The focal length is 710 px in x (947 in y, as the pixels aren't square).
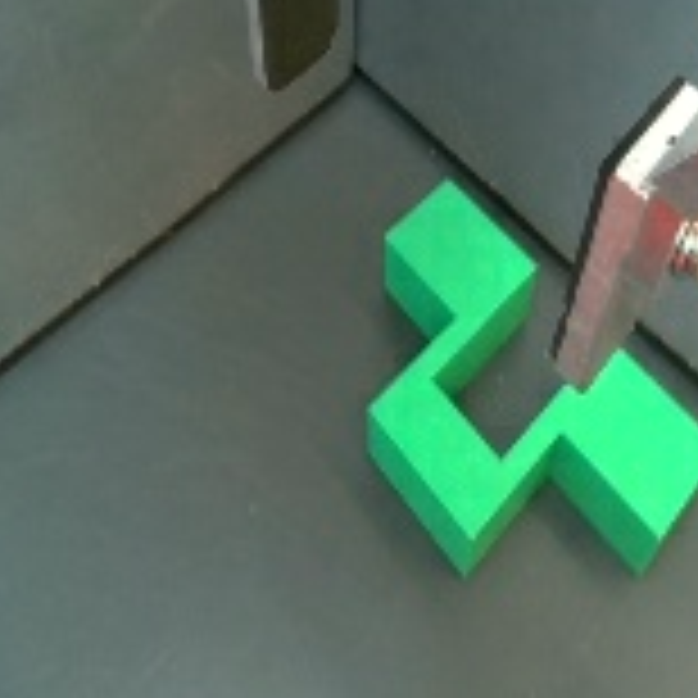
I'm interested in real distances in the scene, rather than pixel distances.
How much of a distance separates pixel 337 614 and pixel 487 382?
11.0 cm

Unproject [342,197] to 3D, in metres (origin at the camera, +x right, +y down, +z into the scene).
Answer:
(-0.003, -0.064, 0.398)

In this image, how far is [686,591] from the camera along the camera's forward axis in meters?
0.29

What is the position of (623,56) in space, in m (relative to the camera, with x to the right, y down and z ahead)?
(0.138, -0.111, 0.348)

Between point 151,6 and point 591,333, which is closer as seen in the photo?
point 591,333

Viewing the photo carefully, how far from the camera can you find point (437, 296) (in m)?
0.33

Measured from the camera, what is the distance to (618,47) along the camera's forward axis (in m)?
0.35

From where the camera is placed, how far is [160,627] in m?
0.30

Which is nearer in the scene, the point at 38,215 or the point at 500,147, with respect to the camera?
the point at 38,215

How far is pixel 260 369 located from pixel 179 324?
0.158 ft

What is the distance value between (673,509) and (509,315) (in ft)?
0.33

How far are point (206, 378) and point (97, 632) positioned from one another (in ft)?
0.32

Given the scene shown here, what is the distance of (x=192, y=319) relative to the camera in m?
0.36

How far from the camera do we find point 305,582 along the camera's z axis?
0.30 metres

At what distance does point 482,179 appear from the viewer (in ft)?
1.29

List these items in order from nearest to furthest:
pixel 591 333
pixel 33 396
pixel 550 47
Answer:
pixel 591 333, pixel 33 396, pixel 550 47

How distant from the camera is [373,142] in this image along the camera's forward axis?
0.42m

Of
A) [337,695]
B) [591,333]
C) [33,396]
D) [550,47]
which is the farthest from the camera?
[550,47]

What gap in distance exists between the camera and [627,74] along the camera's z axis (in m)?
0.35

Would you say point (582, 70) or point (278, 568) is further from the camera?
point (582, 70)

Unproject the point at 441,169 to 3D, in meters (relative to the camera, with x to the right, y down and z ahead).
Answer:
(0.054, -0.077, 0.405)

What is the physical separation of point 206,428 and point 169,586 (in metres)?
0.06

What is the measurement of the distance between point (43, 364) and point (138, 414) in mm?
55
